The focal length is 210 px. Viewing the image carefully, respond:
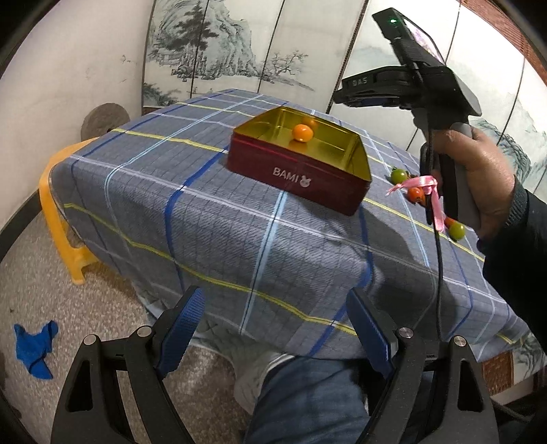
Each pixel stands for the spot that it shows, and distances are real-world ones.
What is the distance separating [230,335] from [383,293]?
0.408m

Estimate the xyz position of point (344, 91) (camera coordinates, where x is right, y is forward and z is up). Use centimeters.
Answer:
(7.2, 17.3, 14.4)

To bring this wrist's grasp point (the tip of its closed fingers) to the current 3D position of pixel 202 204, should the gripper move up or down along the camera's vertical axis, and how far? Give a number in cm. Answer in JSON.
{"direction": "up", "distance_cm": 6.1}

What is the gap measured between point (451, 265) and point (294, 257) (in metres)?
0.264

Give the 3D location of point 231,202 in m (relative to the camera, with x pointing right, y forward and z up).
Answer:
(-0.044, 0.212, 0.030)

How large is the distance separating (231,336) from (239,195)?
1.329ft

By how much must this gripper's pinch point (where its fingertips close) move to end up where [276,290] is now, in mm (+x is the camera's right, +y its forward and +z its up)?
(2, 87, -28)

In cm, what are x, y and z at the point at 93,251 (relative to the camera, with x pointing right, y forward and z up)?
(-41.5, 35.0, -4.8)

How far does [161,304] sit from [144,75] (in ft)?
5.736

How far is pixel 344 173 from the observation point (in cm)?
21.5

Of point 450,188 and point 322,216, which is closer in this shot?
point 450,188

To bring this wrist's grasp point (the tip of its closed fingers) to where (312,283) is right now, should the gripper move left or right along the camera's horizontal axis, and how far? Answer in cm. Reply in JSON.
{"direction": "right", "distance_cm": 3.8}

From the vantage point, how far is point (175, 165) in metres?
0.238

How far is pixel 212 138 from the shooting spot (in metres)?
0.314

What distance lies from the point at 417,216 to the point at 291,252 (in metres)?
0.268

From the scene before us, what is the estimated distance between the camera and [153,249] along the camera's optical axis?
237 mm

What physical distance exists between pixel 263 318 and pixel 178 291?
148 mm

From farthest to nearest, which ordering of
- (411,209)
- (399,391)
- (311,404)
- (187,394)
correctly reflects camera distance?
(187,394) > (411,209) > (311,404) > (399,391)

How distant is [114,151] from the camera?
233 millimetres

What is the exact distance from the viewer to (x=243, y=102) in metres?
0.547

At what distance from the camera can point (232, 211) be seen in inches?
7.99

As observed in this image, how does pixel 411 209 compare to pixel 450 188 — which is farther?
pixel 411 209

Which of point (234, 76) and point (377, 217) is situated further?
point (234, 76)

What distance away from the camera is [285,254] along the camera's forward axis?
0.192 metres

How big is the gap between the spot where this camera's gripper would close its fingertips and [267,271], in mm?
74

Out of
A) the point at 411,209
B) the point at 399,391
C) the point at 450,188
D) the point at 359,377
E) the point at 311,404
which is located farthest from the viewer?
the point at 411,209

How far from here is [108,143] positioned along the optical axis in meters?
0.246
